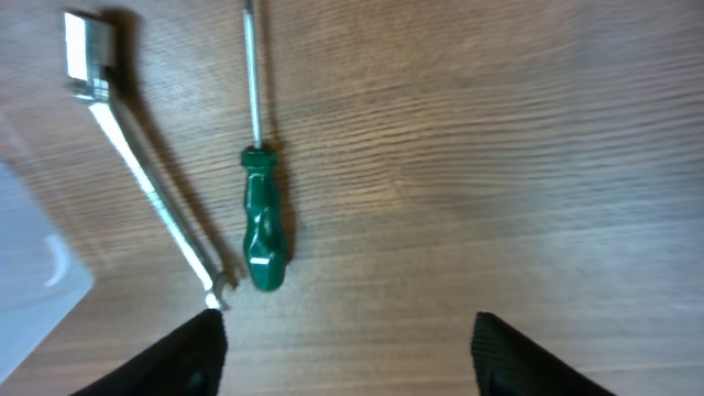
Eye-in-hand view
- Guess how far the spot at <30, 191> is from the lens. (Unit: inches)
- 7 inches
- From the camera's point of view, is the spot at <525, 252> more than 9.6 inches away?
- No
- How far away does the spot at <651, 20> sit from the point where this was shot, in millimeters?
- 127 millimeters
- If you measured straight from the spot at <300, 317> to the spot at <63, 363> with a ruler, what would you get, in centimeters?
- 18 centimeters
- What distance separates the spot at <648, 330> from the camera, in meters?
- 0.19 meters
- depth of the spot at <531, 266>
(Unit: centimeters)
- 18 centimeters
